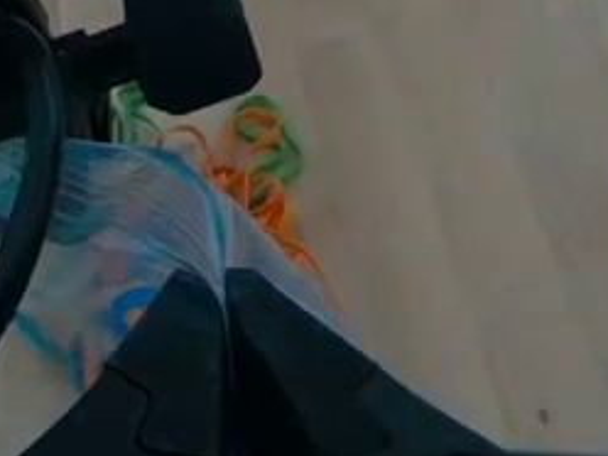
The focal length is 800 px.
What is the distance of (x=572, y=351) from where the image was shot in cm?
36.8

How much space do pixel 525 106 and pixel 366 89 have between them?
76 millimetres

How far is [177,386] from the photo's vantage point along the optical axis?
0.07m

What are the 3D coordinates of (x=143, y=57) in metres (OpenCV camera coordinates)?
(-0.051, -0.055, 0.249)

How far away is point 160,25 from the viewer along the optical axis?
249 mm

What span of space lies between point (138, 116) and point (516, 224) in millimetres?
194

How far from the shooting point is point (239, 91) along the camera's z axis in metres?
0.26

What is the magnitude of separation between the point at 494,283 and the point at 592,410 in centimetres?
6.2

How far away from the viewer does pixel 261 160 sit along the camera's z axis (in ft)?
1.34

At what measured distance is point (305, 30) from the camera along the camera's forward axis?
439mm

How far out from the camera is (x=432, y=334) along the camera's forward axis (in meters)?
0.37

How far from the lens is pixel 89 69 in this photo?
25.8 centimetres

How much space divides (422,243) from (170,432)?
0.33 m

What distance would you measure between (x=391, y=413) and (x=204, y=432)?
15 millimetres

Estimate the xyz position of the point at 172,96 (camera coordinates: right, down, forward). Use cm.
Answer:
(-4.3, -4.3, 25.5)

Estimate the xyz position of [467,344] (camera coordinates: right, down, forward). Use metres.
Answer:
(0.067, 0.049, 0.371)

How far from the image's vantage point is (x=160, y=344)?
0.08 m
